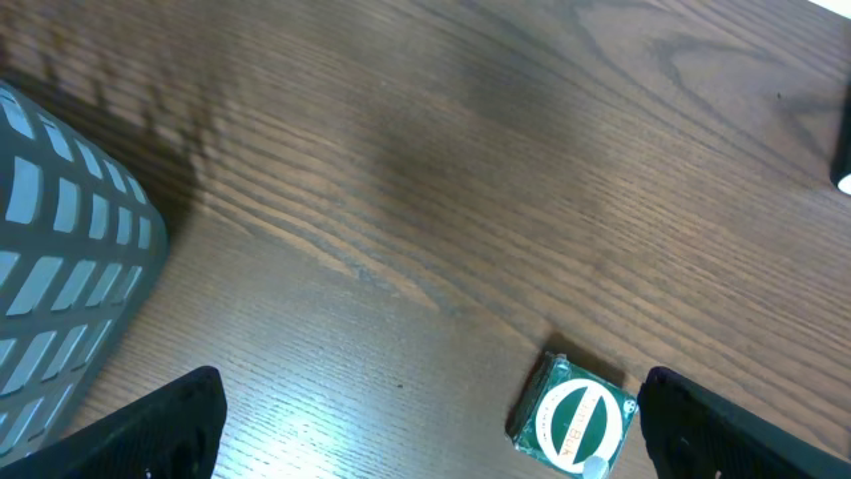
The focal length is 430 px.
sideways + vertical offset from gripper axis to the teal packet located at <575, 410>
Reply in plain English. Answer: In the end effector's frame, pointing the fingers straight at the teal packet located at <575, 410> calls for a shift of 0.092 metres to the right and 0.141 metres down.
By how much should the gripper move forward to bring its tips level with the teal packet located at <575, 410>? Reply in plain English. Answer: Depth-wise, along the approach, the teal packet located at <575, 410> lies in front of the fingers by 0.123 metres.
